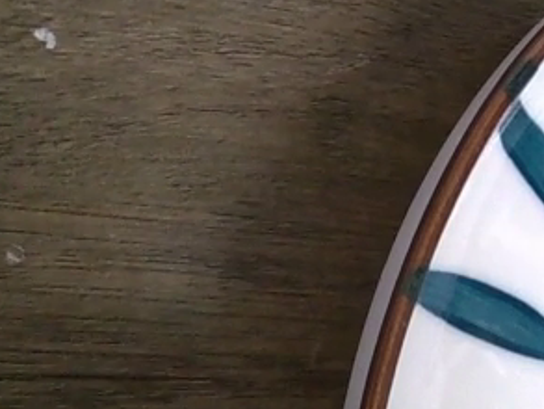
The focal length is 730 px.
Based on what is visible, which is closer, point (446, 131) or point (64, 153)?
point (64, 153)

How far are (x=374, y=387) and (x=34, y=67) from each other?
62mm

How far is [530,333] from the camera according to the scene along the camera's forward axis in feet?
0.365

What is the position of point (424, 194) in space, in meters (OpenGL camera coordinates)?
(0.020, 0.001, -0.093)

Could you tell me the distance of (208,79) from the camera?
4.35 inches

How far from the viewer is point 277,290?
112 mm

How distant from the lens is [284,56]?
0.376 feet

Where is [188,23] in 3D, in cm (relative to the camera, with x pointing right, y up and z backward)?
(-1.2, 2.6, -11.0)

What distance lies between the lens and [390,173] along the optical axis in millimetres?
120

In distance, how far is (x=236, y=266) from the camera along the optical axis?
111 mm

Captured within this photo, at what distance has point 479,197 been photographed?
0.107m

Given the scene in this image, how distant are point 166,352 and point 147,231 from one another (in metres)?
0.018

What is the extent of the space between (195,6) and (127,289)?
0.042 m

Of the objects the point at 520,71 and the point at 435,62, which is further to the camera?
the point at 435,62

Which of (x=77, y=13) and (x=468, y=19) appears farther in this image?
(x=468, y=19)

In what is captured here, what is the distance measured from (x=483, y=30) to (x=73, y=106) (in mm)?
70

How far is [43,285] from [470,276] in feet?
0.200

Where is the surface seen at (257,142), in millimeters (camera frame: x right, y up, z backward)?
(-2, 9, -113)

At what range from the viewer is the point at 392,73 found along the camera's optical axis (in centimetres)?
12.1

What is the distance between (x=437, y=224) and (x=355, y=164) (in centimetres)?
3.1

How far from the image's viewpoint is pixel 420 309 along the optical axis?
0.102 meters
